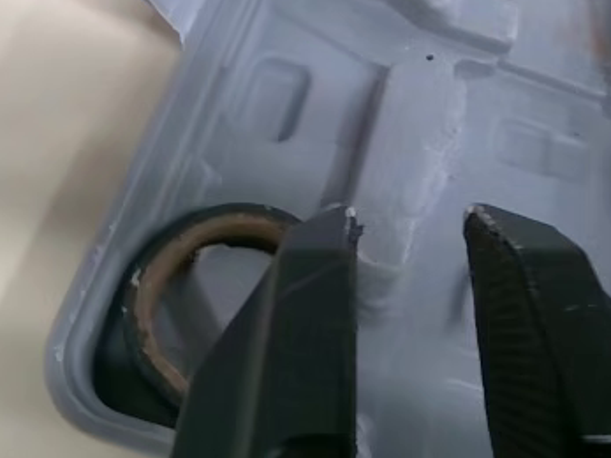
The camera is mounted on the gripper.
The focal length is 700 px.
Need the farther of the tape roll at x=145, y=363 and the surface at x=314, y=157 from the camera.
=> surface at x=314, y=157
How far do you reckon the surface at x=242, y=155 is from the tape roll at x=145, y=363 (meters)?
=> 0.048
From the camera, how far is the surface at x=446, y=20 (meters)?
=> 0.167
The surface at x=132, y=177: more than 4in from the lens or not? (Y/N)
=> Y.
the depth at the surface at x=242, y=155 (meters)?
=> 0.147
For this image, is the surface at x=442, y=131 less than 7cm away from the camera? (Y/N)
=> N.
